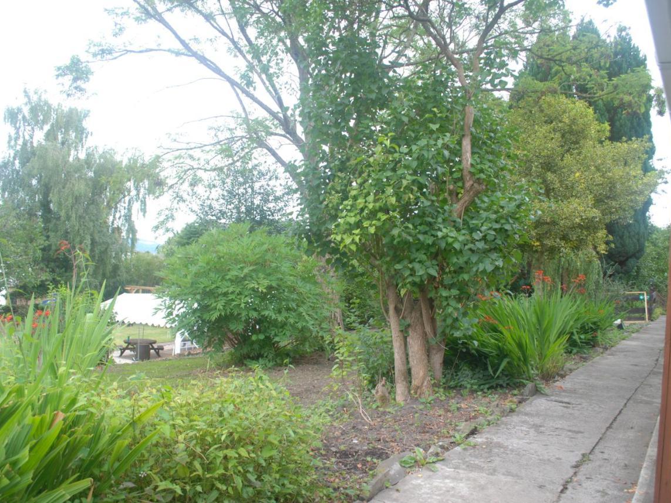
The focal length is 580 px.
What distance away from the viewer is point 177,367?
36.2 ft

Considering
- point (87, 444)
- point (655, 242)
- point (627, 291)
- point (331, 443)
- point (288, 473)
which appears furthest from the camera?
point (655, 242)

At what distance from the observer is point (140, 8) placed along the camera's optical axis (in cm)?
1407

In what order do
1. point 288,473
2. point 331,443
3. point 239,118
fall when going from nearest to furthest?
point 288,473, point 331,443, point 239,118

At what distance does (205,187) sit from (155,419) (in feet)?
53.2

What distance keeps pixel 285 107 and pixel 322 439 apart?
4546mm

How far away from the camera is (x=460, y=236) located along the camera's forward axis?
18.2ft

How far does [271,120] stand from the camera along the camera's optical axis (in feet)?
52.1

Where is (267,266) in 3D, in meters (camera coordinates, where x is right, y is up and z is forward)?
(-1.15, -0.25, 9.86)

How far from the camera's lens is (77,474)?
2.32 meters

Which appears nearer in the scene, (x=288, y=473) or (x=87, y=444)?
(x=87, y=444)

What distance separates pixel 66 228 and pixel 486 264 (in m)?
26.3

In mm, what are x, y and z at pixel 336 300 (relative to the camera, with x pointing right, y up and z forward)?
(11, -882, 10586)

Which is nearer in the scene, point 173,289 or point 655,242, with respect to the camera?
point 173,289

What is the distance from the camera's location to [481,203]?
6044 millimetres

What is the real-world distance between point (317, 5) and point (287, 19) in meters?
4.75

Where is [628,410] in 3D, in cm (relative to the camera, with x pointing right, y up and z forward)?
(296, -161, 590)

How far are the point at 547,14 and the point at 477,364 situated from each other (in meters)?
7.58

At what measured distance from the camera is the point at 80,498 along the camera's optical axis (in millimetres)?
2341

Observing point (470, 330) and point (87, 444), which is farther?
point (470, 330)

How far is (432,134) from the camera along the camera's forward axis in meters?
6.32

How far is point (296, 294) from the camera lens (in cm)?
992

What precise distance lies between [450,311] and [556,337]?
2.33m
